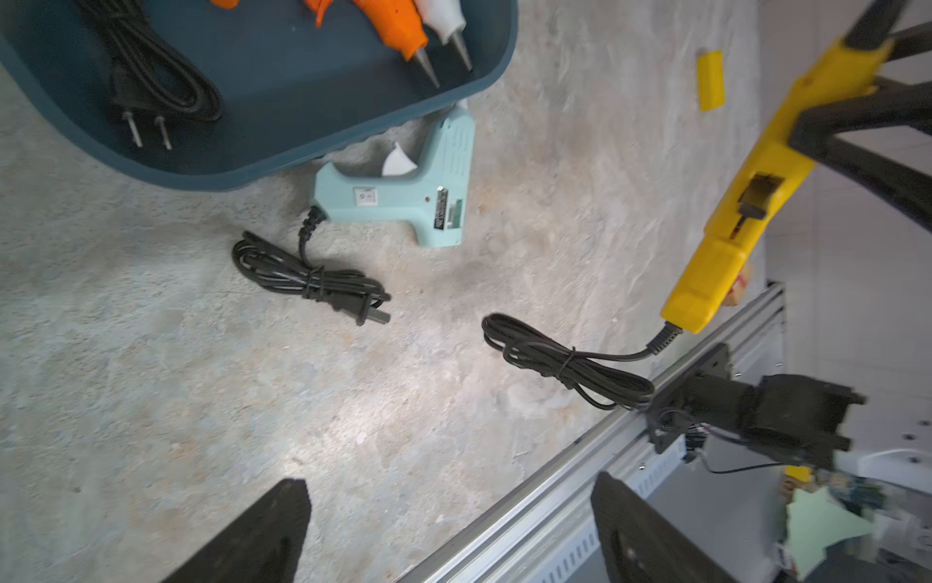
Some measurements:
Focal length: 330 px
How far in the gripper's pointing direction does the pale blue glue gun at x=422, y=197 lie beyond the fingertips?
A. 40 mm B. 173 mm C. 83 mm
B
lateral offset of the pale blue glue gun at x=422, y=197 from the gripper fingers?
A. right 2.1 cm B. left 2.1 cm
B
